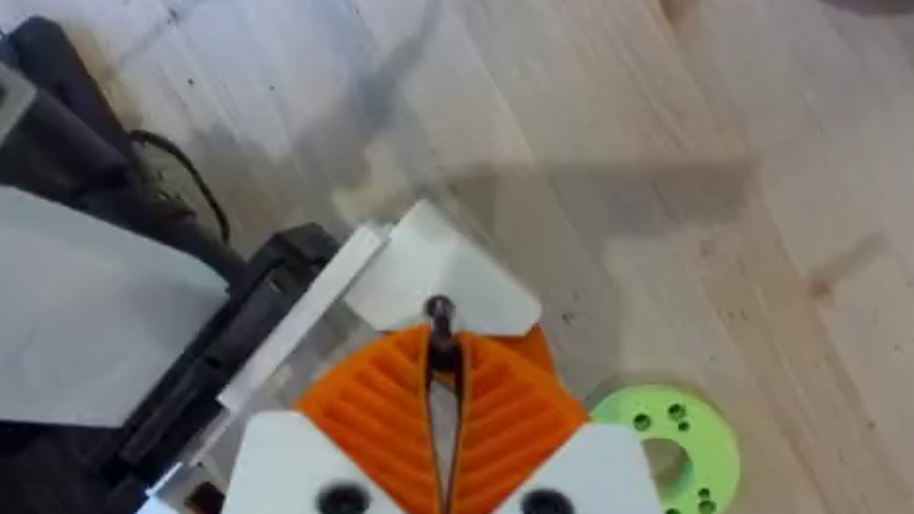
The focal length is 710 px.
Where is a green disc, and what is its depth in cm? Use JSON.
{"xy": [683, 431], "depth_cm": 38.7}
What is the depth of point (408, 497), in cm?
12.9
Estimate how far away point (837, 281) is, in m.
0.378
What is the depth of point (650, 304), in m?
0.392
